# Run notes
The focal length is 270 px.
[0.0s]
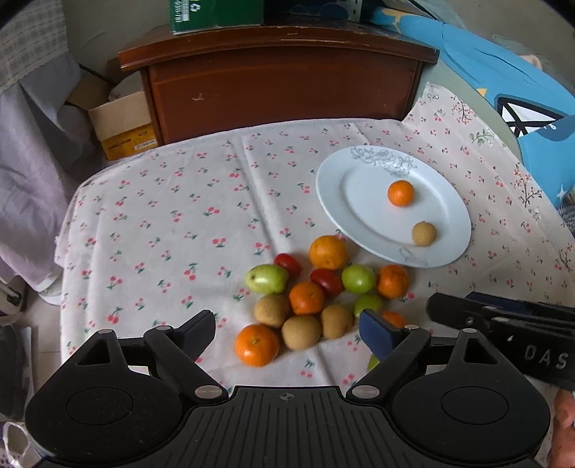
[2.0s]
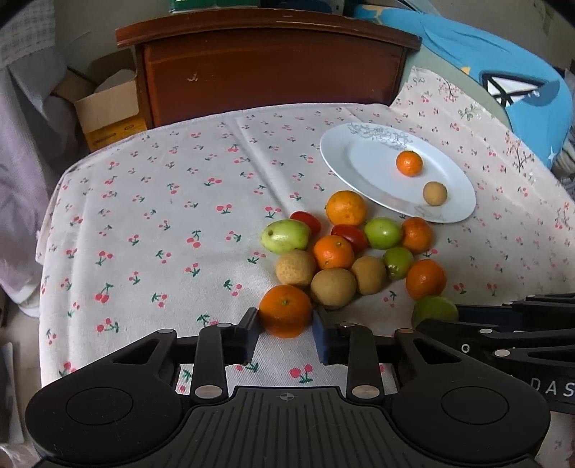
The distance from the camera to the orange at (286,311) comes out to 0.153 meters.
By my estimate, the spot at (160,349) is 0.078 meters from the camera.
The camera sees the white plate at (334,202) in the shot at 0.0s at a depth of 0.288 meters.
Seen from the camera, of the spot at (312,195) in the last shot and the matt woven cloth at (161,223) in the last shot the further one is the spot at (312,195) in the last shot.
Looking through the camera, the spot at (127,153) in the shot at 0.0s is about 0.461 meters away.
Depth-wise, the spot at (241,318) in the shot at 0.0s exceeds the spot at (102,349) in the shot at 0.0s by 0.145 meters.
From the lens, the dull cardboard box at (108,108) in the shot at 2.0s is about 0.352 meters away.
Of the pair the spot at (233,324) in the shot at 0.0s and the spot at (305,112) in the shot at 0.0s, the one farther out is the spot at (305,112) in the shot at 0.0s.
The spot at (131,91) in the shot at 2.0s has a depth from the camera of 0.354 meters.
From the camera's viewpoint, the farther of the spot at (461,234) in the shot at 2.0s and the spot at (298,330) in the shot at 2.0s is the spot at (461,234) in the shot at 2.0s.
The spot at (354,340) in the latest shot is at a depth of 0.088 meters.
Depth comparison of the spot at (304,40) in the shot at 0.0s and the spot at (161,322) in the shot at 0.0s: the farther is the spot at (304,40) in the shot at 0.0s.
